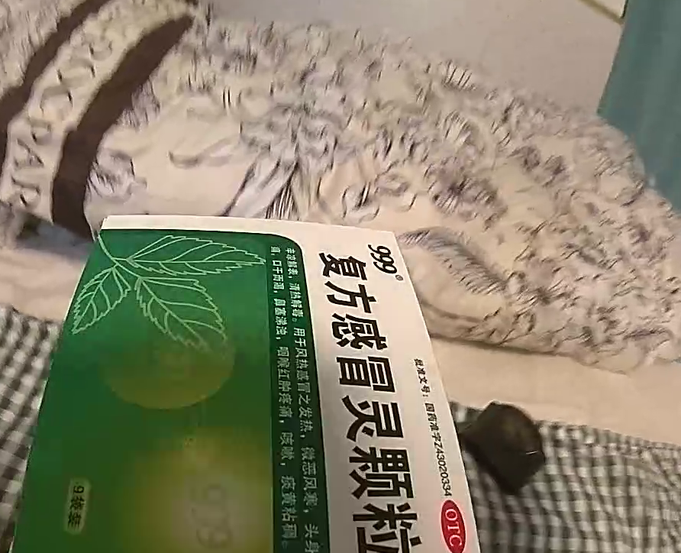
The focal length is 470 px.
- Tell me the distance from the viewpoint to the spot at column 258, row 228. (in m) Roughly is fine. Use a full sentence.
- The spot at column 258, row 228 sits 0.11 meters from the camera.
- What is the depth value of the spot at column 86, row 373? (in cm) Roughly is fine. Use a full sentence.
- The z-distance from the camera to the spot at column 86, row 373 is 7 centimeters.
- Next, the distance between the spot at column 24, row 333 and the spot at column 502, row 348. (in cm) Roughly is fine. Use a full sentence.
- Measured point to point, the spot at column 24, row 333 and the spot at column 502, row 348 are 49 centimeters apart.
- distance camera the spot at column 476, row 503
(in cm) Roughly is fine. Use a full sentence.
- The range from the camera to the spot at column 476, row 503 is 32 centimeters.
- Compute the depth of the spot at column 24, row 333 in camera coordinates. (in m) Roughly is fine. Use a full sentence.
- The camera sees the spot at column 24, row 333 at a depth of 0.34 meters.
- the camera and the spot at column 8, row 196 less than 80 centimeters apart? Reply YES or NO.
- YES
